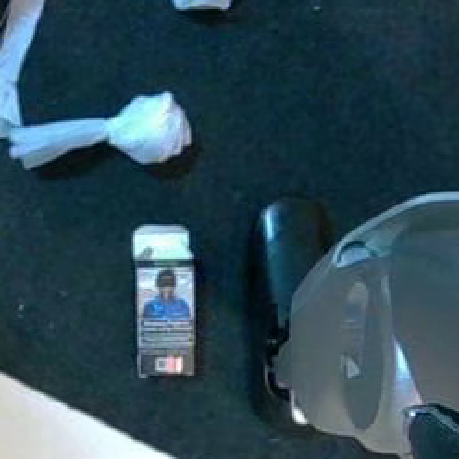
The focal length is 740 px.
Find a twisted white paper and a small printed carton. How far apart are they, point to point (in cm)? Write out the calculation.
Twisted white paper: pixel (141, 130), depth ~ 57.1 cm
Small printed carton: pixel (167, 302), depth ~ 60.0 cm
Offset across the image ~ 13.3 cm
Depth offset = 60.0 - 57.1 = 2.9 cm
Distance = sqrt(offset across the image**2 + depth offset**2) = sqrt(13.3**2 + 2.9**2) = 13.6 cm
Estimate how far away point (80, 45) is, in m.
0.590
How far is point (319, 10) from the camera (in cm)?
58.7
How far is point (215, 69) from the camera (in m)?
0.593
